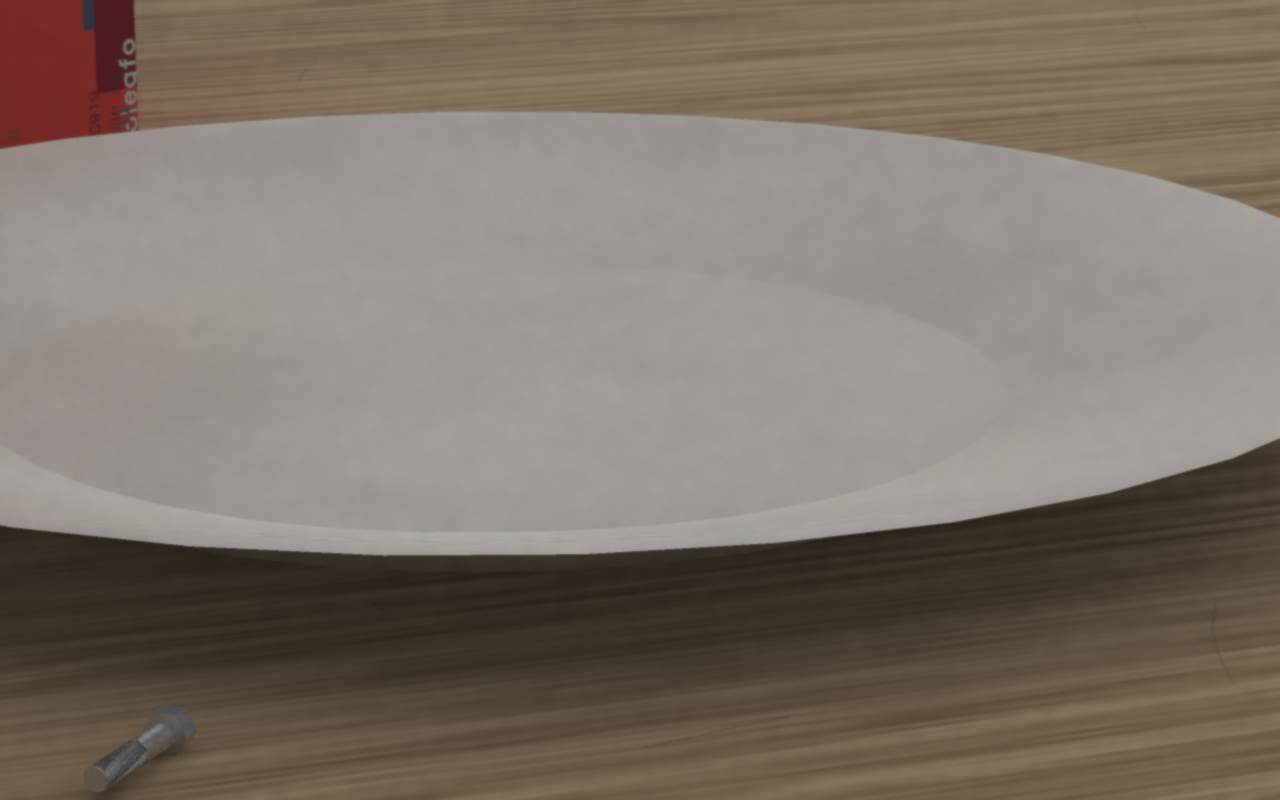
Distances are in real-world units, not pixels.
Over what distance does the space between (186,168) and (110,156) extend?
1.3 centimetres

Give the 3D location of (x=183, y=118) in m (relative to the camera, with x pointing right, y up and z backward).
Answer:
(-0.088, 0.054, -0.759)

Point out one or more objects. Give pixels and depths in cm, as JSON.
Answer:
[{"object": "bolt", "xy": [153, 741], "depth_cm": 41.8}]

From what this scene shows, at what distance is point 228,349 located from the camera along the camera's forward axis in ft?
1.882

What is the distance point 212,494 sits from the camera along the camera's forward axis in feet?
1.650

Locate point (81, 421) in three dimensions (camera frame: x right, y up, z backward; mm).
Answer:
(-76, -3, -536)

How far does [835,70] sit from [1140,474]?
1.163 ft

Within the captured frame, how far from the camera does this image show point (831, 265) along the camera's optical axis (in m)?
0.615

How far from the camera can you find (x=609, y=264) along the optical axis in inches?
24.60

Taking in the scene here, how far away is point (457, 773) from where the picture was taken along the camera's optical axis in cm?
41.8

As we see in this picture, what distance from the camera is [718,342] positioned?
57.8cm

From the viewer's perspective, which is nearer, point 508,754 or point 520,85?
point 508,754

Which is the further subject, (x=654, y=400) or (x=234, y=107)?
(x=234, y=107)

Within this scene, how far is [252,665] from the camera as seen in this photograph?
452 mm

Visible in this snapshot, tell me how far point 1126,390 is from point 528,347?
0.093 m

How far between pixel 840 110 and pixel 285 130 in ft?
0.478

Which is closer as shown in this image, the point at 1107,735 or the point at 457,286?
the point at 1107,735

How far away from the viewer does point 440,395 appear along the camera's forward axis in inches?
21.63
